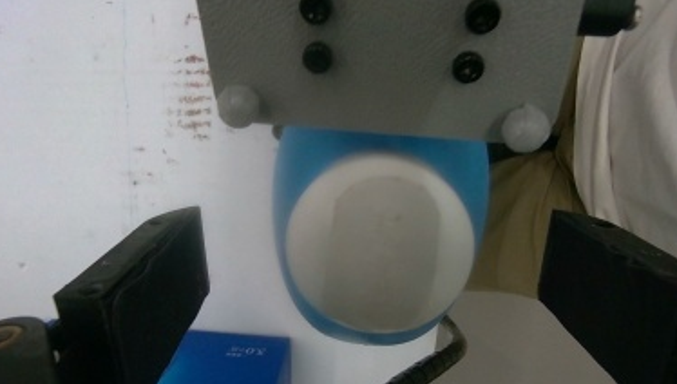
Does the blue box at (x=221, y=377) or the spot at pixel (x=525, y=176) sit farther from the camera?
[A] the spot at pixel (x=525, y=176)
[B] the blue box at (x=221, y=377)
A
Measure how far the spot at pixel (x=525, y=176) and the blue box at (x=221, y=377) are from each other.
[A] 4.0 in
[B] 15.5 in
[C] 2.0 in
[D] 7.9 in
B
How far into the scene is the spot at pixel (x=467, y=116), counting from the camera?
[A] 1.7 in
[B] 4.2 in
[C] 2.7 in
C
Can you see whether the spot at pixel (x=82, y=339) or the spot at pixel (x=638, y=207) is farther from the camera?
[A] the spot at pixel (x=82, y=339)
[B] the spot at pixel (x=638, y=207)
B
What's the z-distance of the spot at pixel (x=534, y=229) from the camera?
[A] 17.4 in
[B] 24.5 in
A
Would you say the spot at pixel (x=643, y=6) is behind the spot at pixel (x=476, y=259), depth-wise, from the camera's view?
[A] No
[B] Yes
A
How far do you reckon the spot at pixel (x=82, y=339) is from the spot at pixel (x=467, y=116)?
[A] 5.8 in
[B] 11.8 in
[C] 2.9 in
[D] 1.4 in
C
